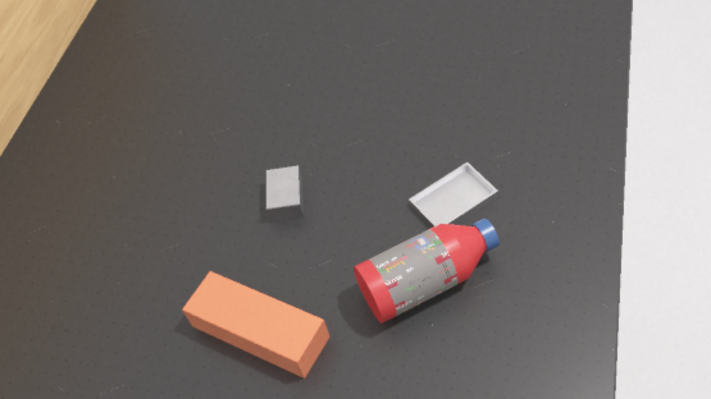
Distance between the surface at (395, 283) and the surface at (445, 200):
14.8 centimeters
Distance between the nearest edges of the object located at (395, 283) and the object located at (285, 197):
10.9 centimeters
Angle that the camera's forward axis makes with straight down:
38 deg
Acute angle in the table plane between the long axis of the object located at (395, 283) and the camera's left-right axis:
26 deg
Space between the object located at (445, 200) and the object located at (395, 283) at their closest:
1.7 centimeters
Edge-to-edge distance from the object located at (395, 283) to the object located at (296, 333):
4.7 centimeters
